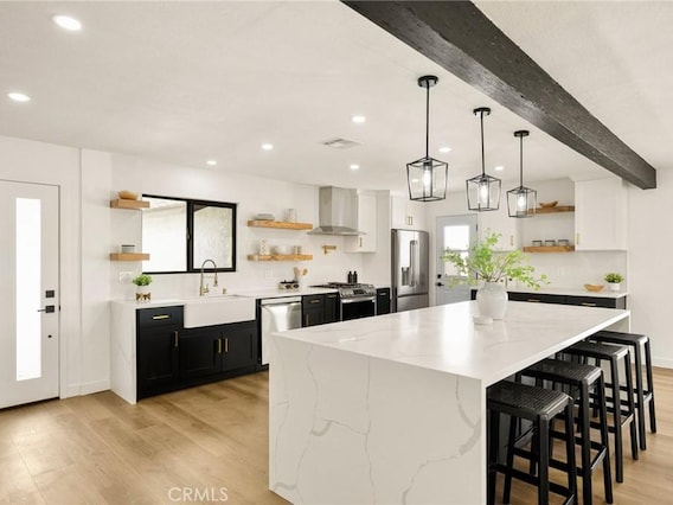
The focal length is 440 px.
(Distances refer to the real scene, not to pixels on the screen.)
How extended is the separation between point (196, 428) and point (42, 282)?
7.03ft

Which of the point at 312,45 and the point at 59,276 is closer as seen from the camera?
the point at 312,45

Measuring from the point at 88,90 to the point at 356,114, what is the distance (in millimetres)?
1784

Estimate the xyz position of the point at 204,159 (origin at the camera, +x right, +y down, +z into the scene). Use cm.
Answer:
(-143, -101, 479)

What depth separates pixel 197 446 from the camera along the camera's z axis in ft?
10.4

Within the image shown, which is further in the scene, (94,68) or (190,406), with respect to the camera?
(190,406)

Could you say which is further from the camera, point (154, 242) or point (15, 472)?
point (154, 242)

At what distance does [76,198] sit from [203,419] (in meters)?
2.53

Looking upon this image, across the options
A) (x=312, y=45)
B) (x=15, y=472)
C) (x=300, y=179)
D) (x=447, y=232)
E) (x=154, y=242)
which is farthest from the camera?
(x=447, y=232)

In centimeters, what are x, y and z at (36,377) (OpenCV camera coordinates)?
(-281, 117, 419)

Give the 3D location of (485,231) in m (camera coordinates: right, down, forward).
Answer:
(2.26, -0.32, 6.55)

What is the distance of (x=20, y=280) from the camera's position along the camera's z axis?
4123 mm

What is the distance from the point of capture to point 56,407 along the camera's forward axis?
13.4 feet

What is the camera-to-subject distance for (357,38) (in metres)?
2.13

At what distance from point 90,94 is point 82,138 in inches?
49.9

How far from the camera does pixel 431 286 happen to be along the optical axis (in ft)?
24.9

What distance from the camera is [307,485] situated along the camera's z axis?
2335 mm

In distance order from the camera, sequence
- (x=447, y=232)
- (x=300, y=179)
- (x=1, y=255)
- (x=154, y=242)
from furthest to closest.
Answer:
(x=447, y=232)
(x=300, y=179)
(x=154, y=242)
(x=1, y=255)

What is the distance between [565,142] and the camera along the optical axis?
310cm

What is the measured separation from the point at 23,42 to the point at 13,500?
2490 millimetres

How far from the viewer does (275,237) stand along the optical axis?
610 centimetres

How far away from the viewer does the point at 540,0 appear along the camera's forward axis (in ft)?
5.87

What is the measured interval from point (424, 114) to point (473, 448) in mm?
2371
